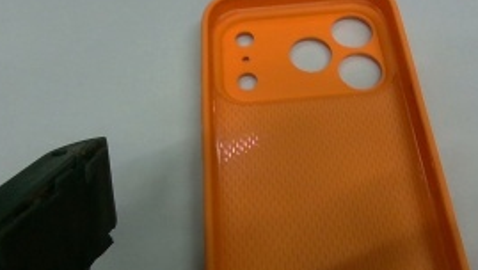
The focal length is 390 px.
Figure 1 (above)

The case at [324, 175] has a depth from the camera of 5.1 inches.
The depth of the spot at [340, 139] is 5.3 inches.
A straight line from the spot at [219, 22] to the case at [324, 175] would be 3.0 inches long.
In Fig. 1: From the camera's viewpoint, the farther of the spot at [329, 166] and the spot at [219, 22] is the spot at [219, 22].
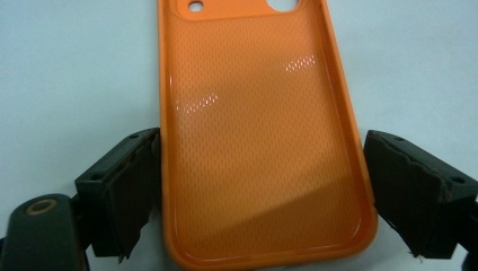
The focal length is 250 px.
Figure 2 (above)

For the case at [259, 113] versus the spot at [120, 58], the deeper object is the spot at [120, 58].
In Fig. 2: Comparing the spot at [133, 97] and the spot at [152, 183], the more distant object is the spot at [133, 97].
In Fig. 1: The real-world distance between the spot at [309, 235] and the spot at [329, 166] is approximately 1.0 inches.
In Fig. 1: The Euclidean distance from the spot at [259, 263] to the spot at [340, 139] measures 2.0 inches.
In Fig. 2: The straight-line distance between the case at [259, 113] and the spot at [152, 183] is 1.8 inches.
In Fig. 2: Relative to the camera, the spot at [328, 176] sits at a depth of 3.5 inches.
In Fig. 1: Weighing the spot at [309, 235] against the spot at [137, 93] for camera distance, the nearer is the spot at [309, 235].
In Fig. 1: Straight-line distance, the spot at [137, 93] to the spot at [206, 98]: 1.3 inches.
